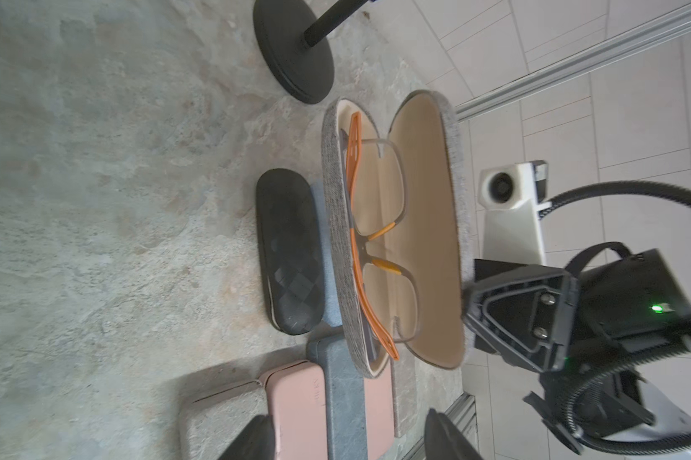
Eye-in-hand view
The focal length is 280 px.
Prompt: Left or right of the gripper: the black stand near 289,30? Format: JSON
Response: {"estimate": "left"}

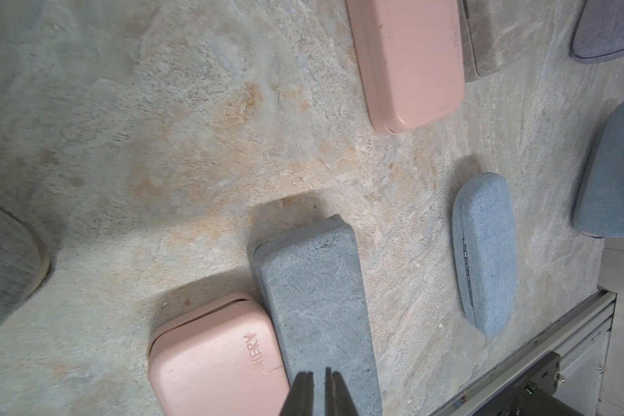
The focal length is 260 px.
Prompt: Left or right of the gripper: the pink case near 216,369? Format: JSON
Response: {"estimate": "left"}

